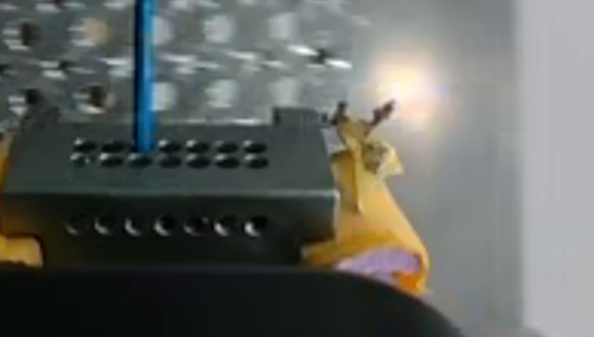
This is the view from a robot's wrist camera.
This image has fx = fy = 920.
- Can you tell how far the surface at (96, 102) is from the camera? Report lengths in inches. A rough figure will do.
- Roughly 11 in from the viewpoint.
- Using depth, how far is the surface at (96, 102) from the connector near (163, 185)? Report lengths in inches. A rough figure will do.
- I'd say 7 in.
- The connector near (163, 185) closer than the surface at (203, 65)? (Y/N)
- Y
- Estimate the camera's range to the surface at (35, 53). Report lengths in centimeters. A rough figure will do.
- About 28 cm.
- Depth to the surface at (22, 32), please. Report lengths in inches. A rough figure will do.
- About 11 in.
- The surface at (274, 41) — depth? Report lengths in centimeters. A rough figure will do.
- That's 29 cm.
